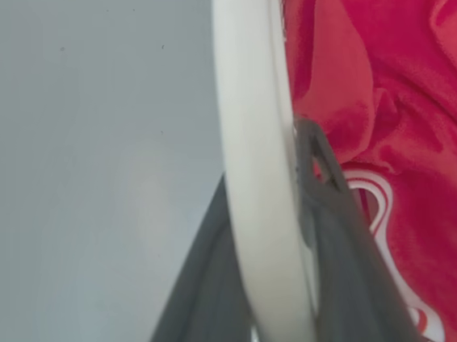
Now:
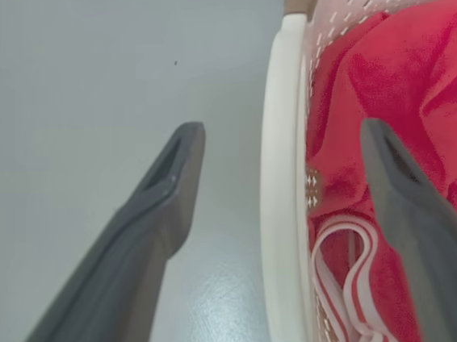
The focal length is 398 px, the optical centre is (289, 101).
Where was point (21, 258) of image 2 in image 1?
[27, 48]
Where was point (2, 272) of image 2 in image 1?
[13, 60]
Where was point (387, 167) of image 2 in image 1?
on the gripper
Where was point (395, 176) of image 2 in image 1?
on the gripper
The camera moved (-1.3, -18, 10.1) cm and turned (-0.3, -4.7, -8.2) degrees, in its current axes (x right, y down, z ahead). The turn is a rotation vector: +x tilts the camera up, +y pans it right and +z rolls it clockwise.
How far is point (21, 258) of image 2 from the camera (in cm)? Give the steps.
Match in image 1: (27, 48)
Lens distortion: too large to triangulate
Estimated depth ≈ 25.4 cm
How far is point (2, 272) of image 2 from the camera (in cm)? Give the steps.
Match in image 1: (13, 60)
Lens distortion: too large to triangulate
Estimated depth ≈ 25.2 cm
